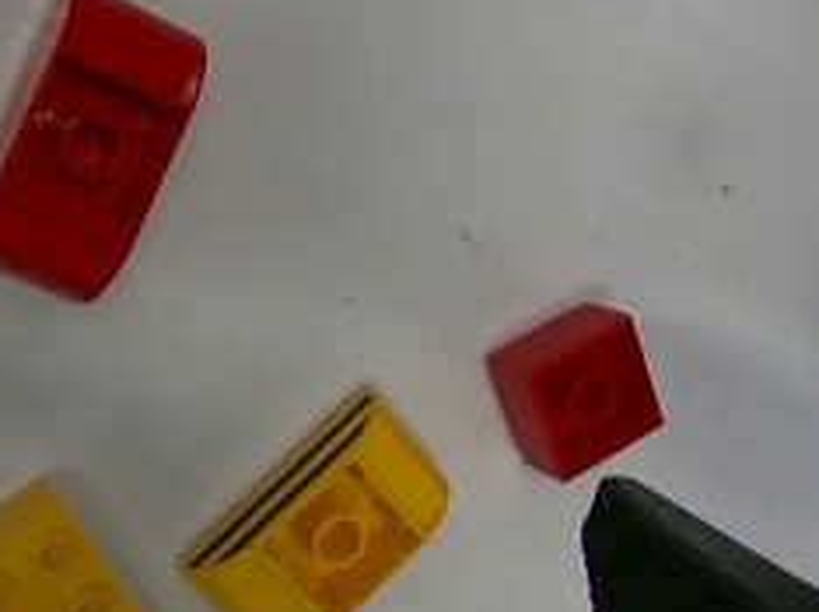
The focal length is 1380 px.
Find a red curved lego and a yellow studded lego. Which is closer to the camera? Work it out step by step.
Red curved lego: pixel (92, 134), depth ≈ 27.7 cm
Yellow studded lego: pixel (348, 508), depth ≈ 31.4 cm
Compare the depths: 27.7 < 31.4
Answer: red curved lego
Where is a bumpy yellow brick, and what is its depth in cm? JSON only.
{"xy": [29, 585], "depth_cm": 29.2}
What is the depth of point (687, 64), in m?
0.345
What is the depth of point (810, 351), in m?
0.378
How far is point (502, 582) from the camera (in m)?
0.358
